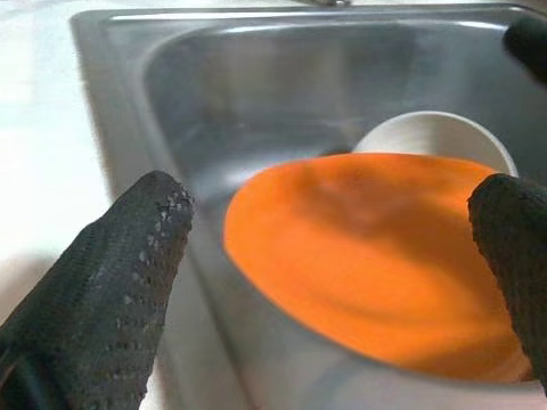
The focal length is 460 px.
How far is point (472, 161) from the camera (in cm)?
41.8
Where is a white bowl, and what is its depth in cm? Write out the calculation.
Position in the image: (425, 132)
Opposite edges: (374, 128), (505, 148)
Size in pixels = sqrt((505 - 374)^2 + (148 - 128)^2) = 133 px
Real size: about 11.8 cm
Distance from the camera = focal length * real size / size in pixels = 460 * 11.8 / 133 = 40.8 cm
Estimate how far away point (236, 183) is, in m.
0.459
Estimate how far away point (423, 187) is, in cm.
38.9
